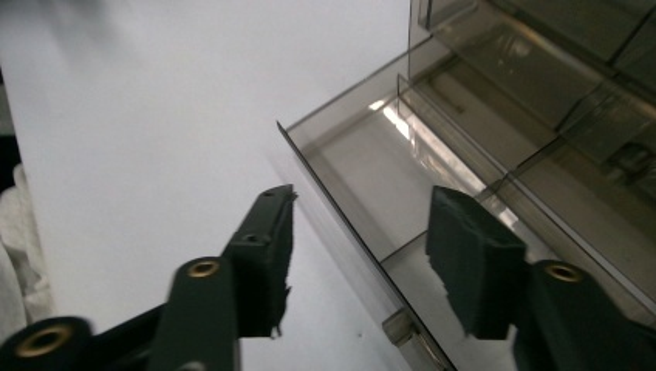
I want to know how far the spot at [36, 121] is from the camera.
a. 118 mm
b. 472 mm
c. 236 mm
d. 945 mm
c. 236 mm

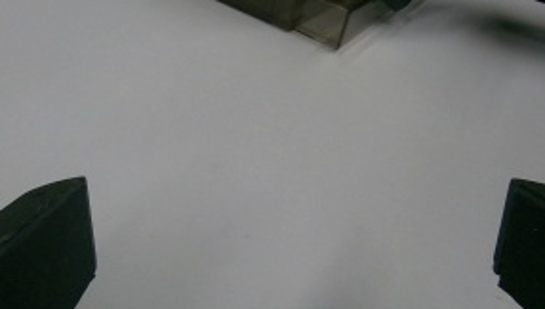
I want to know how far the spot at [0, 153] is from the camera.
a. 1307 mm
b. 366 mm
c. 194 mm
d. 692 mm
c. 194 mm

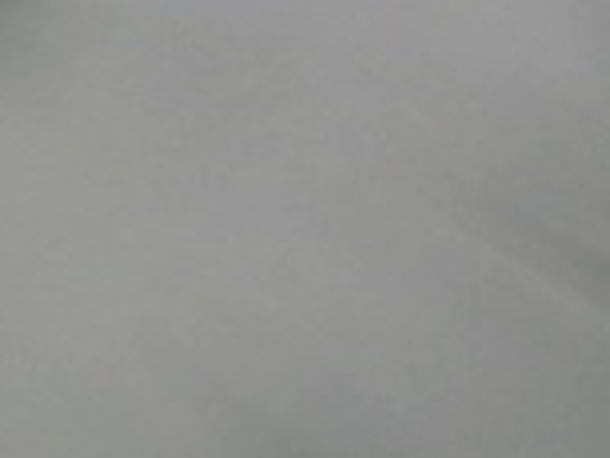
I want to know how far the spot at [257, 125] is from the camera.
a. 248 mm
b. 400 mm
a. 248 mm

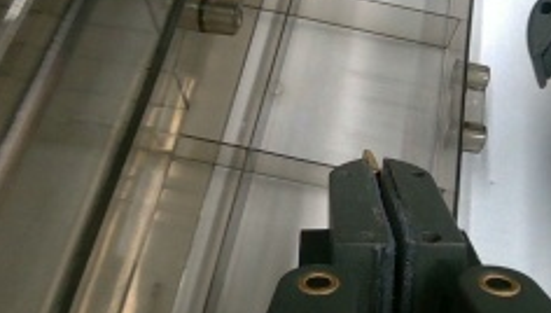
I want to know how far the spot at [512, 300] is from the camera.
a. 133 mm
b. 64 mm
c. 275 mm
b. 64 mm

